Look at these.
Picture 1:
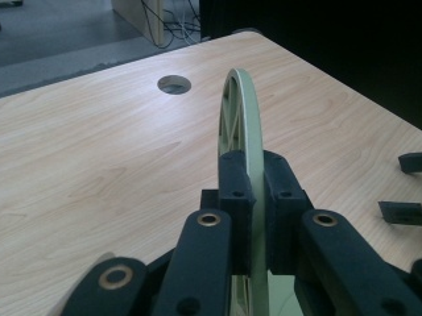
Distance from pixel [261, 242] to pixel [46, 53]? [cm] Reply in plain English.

The distance from pixel [46, 53] to pixel [261, 242] is 170.7 cm.

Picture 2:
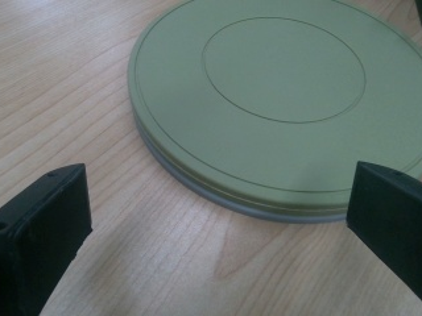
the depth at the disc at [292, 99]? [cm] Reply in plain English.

The disc at [292, 99] has a depth from the camera of 13.8 cm.

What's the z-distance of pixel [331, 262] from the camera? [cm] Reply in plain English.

From the viewpoint of this photo, pixel [331, 262] is 11.5 cm away.

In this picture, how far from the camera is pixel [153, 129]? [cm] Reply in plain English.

The range from the camera to pixel [153, 129] is 12.7 cm.

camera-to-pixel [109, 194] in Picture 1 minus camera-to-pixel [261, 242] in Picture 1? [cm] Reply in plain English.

With pixel [261, 242] in Picture 1 set to zero depth, pixel [109, 194] in Picture 1 sits at 20.5 cm.

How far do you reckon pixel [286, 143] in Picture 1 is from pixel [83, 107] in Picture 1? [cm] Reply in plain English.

A string stretched from pixel [286, 143] in Picture 1 to pixel [83, 107] in Picture 1 would measure 26.5 cm.

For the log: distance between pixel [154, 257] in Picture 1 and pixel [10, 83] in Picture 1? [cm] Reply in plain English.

The real-world distance between pixel [154, 257] in Picture 1 and pixel [10, 83] in Picture 1 is approximately 138.0 cm.

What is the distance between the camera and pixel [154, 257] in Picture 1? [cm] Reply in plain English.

Measured from the camera, pixel [154, 257] in Picture 1 is 25.1 cm away.

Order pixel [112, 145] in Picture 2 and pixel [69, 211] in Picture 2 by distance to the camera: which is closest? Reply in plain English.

Looking at pixel [112, 145] in Picture 2 and pixel [69, 211] in Picture 2, the camera sits closer to pixel [69, 211] in Picture 2.

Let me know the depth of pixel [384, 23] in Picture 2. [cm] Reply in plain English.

The z-distance from the camera to pixel [384, 23] in Picture 2 is 17.5 cm.

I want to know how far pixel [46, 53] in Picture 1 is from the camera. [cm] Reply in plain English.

Pixel [46, 53] in Picture 1 is at a depth of 146.1 cm.

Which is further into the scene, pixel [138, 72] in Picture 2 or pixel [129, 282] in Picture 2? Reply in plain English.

Of pixel [138, 72] in Picture 2 and pixel [129, 282] in Picture 2, the one farther from the camera is pixel [138, 72] in Picture 2.

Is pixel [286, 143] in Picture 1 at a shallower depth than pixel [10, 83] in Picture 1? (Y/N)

Y

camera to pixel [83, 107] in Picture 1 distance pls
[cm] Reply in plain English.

Pixel [83, 107] in Picture 1 lies at roughly 37.2 cm from the camera.

